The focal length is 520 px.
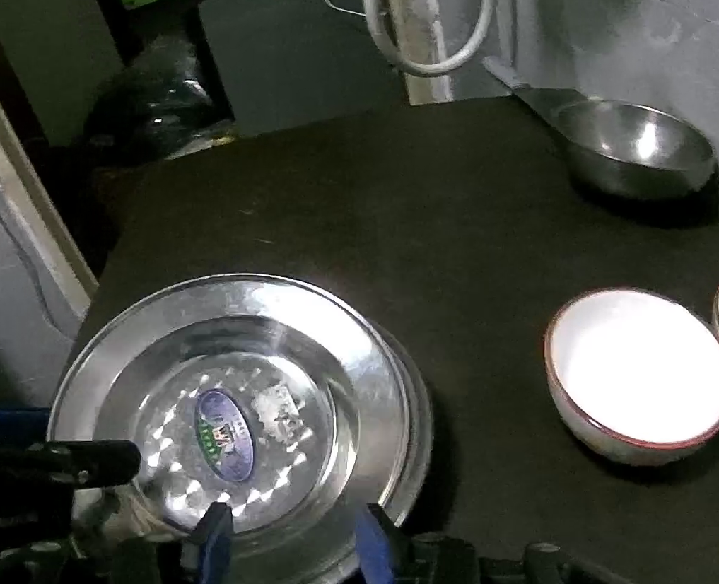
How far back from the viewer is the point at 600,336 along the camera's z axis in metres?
0.218

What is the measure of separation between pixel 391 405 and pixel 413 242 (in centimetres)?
18.0

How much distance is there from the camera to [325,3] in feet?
3.291

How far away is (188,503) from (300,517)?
0.148 feet

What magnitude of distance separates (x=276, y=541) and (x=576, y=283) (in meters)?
0.224

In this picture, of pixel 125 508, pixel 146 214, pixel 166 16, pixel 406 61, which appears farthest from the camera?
pixel 166 16

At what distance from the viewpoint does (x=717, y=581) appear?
0.149 metres

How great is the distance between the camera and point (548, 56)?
578 mm

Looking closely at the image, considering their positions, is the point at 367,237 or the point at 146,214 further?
the point at 146,214

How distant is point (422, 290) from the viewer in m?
0.309

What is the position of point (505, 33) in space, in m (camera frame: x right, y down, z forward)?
(0.217, -0.380, 0.678)

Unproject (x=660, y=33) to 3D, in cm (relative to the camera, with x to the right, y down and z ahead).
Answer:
(24.6, -22.0, 33.8)

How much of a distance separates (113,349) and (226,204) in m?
0.252

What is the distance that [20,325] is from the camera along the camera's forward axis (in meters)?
0.945

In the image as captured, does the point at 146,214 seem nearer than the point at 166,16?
Yes

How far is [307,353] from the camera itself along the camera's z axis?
21.1 cm

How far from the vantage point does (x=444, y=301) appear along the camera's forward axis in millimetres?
298

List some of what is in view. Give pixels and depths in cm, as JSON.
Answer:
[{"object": "steel bowl", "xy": [638, 146], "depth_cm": 35.3}]
